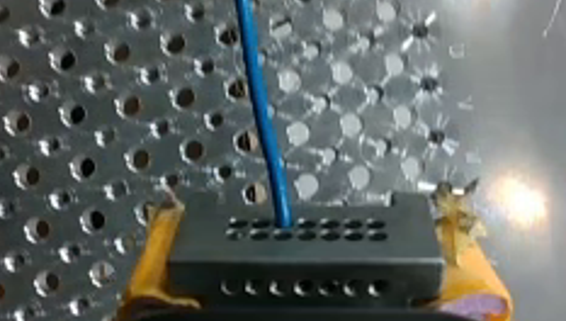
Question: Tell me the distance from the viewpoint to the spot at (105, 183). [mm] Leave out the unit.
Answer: 279

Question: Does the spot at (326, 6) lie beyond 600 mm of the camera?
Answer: No.

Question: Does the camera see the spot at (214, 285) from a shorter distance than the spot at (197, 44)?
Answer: Yes.

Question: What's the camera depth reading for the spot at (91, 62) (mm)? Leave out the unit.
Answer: 281

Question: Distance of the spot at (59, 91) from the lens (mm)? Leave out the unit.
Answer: 281

